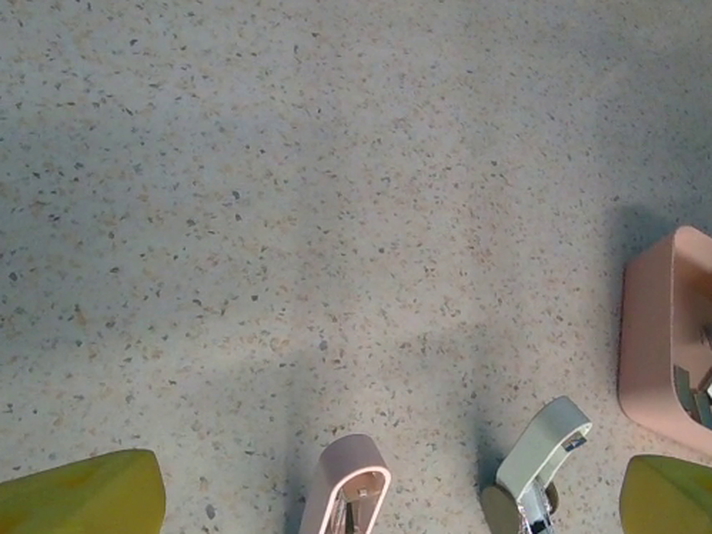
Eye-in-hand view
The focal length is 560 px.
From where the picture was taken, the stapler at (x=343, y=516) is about 199 millimetres away.
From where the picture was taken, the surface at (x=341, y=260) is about 284 millimetres away.
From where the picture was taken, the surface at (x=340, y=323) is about 272 millimetres away.
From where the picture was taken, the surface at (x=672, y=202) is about 421 millimetres away.
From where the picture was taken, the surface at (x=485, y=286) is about 316 millimetres away.
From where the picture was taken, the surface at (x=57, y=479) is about 80 millimetres away.
